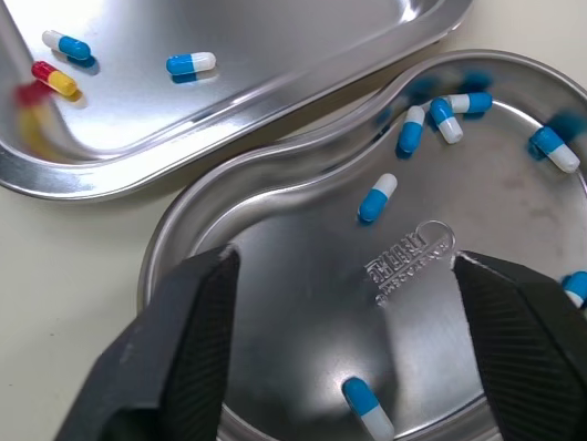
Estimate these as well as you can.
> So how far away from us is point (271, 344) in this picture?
~14.4 cm
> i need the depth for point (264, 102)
~15.3 cm
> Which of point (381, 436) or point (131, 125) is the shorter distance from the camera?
point (381, 436)
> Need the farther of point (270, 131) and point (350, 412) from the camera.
point (270, 131)
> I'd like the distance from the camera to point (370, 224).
~16.0 cm
